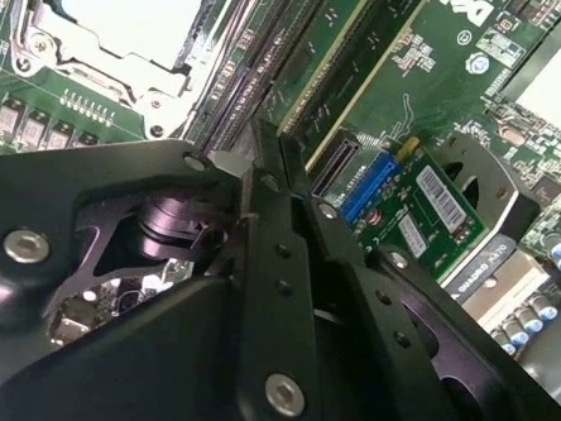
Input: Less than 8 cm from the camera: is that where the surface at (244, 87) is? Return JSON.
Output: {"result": false}
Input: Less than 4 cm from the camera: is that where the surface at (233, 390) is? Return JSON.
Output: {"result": false}
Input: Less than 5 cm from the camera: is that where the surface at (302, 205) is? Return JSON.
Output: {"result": false}
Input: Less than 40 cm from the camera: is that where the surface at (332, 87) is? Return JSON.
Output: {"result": true}
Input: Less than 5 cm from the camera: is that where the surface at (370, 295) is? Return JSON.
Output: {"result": false}
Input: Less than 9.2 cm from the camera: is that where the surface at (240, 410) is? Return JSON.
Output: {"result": true}
